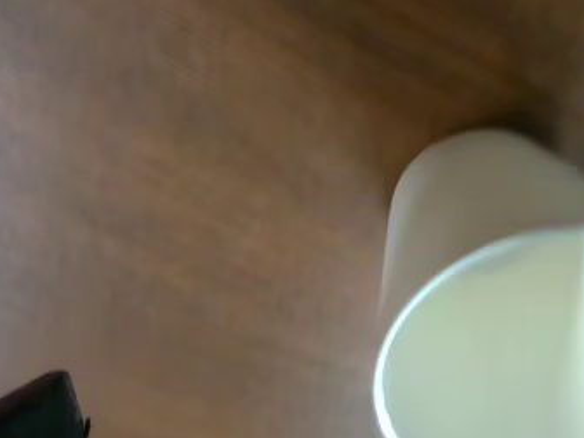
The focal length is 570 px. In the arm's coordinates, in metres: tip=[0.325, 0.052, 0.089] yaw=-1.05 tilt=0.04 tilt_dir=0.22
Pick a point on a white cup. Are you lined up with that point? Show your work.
White cup: at (511, 416)
Where the gripper would land: (352, 176)
Offset right in the image: about 0.043 m
Offset up in the image: about -0.045 m
Image right, in the arm's axes = (cos(yaw), sin(yaw)) = (cos(-1.05), sin(-1.05)) = (0.498, -0.867)
Image up, in the arm's axes = (-sin(yaw), cos(yaw)) = (0.867, 0.498)
Move = offset right * image right + offset up * image up = 0.043 * (0.498, -0.867) + (-0.045) * (0.867, 0.498) = (-0.018, -0.060) m
Goal = tip + move = (0.325, 0.052) + (-0.018, -0.060) = (0.307, -0.008) m
Length of the move = sqrt((-0.018)^2 + (-0.060)^2) = 0.063 m
Lined up (within 0.02 m)? 0.063 >= 0.02, so no
